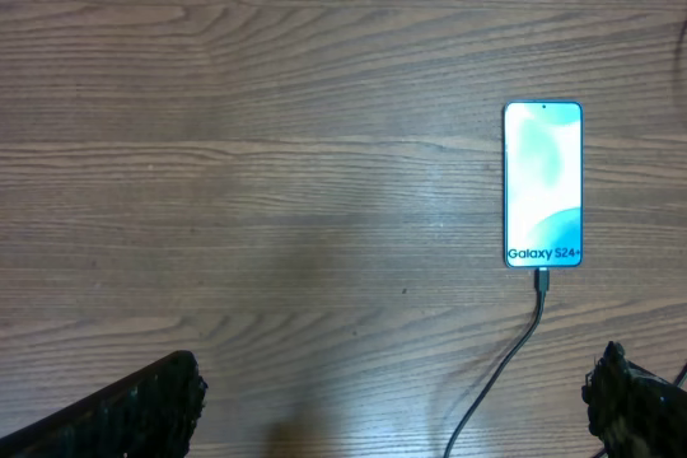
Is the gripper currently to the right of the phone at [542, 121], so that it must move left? No
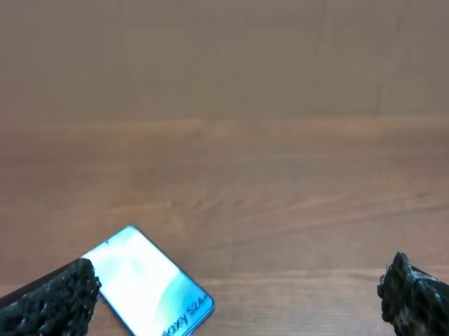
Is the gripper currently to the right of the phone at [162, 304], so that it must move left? Yes
